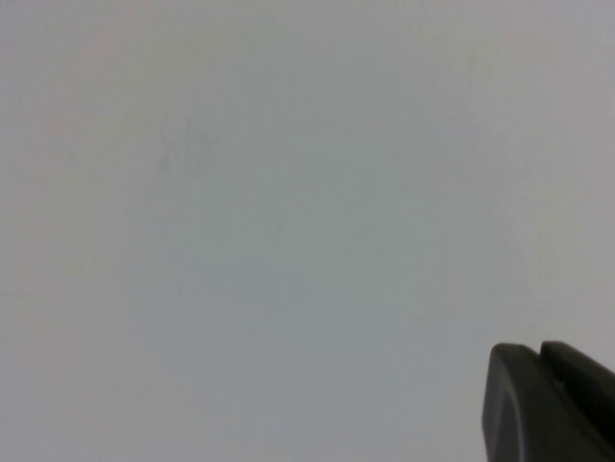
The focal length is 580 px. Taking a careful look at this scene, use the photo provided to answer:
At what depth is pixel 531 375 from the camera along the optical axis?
0.309 feet

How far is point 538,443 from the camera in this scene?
7.6cm

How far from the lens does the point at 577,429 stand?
0.259 feet

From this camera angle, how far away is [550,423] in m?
0.081

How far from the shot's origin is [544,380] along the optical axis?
9.3 cm

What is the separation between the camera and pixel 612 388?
90mm
